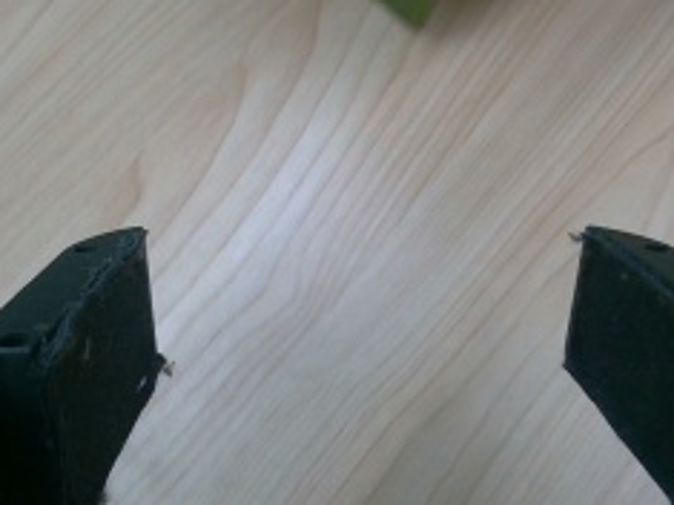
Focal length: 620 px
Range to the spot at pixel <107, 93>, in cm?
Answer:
22 centimeters
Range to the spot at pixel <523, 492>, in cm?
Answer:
14 centimeters
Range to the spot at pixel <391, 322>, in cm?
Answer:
16 centimeters
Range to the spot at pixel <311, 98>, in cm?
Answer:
20 centimeters
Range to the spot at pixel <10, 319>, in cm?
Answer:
8 centimeters
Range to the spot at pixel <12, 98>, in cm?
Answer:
22 centimeters
